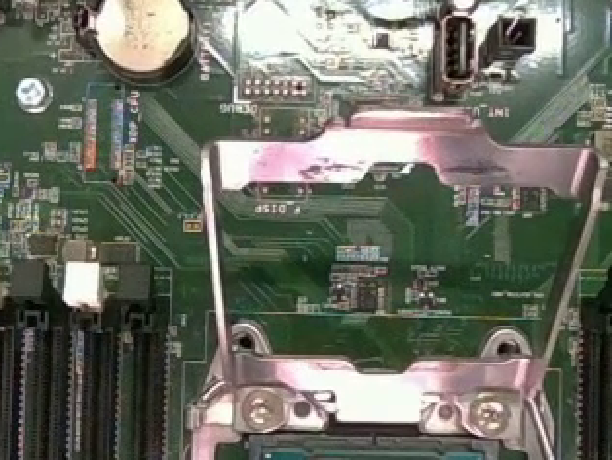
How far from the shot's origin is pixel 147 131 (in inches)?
6.63

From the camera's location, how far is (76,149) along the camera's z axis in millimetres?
168

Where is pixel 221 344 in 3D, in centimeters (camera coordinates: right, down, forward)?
(-1.8, 2.4, 16.4)

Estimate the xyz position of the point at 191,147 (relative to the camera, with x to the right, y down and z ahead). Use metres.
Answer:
(-0.024, -0.018, 0.168)

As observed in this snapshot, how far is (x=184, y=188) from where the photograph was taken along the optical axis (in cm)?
16.8

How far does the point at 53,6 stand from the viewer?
170 mm

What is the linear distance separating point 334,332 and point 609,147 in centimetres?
7.2

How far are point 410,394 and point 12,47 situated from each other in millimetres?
114

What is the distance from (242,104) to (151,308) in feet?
0.158

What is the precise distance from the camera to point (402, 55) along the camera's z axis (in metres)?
0.169

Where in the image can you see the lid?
(375, 143)

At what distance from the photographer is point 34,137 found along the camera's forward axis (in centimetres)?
16.9

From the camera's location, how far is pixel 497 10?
0.555 feet

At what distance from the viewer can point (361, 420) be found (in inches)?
6.30

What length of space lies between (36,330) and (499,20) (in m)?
0.118
